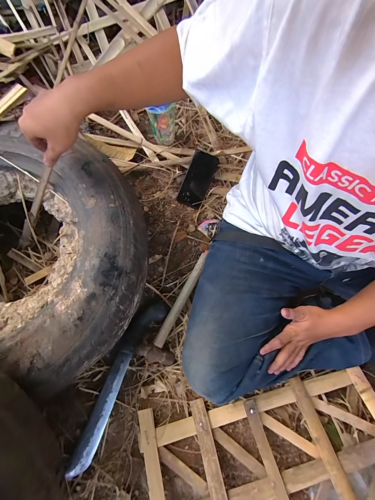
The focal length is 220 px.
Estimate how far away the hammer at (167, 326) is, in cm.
53.9
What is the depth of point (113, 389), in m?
0.48
